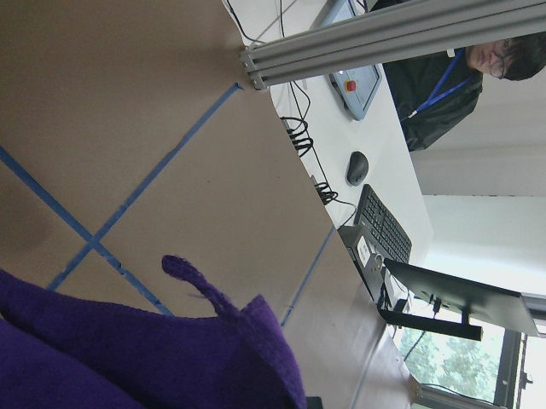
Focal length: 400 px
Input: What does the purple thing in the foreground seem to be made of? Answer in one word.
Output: Fabric
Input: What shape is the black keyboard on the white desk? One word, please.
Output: Rectangular
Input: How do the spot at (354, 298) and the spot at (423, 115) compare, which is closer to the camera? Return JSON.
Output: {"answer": "spot at (354, 298)"}
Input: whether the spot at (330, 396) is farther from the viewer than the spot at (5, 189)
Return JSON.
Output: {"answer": true}
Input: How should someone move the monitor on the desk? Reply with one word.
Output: Carefully
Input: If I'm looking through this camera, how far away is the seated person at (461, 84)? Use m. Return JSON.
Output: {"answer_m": 1.542}
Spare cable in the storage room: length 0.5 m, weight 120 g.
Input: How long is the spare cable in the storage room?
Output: The spare cable is 0.5 m long.
